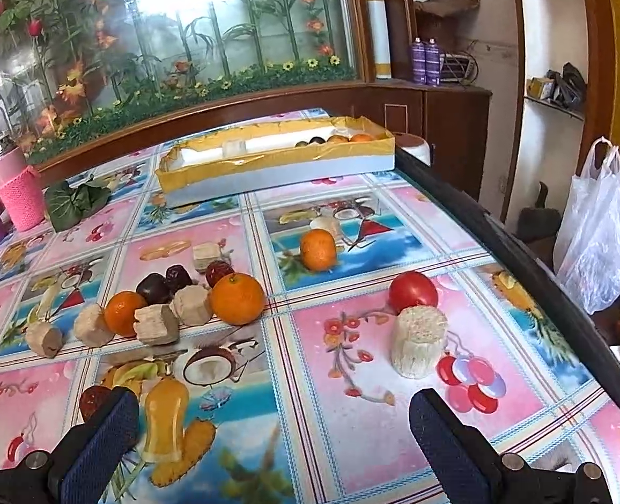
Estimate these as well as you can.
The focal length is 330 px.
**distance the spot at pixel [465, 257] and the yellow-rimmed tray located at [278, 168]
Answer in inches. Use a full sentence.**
Measured in 3D, the distance from the spot at pixel [465, 257] to the yellow-rimmed tray located at [278, 168] is 8.8 inches.

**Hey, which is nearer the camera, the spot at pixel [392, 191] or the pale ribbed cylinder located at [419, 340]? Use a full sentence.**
Of the spot at pixel [392, 191] and the pale ribbed cylinder located at [419, 340], nearest the camera position is the pale ribbed cylinder located at [419, 340].

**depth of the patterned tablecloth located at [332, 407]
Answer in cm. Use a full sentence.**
From the lens, the patterned tablecloth located at [332, 407] is about 15.8 centimetres away.

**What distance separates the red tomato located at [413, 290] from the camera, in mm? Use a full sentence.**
From the lens, the red tomato located at [413, 290] is about 194 millimetres away.

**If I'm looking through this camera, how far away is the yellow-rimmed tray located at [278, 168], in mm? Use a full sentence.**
The distance between the lens and the yellow-rimmed tray located at [278, 168] is 370 millimetres.

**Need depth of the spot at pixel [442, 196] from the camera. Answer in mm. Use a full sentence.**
The distance from the camera to the spot at pixel [442, 196] is 334 millimetres.

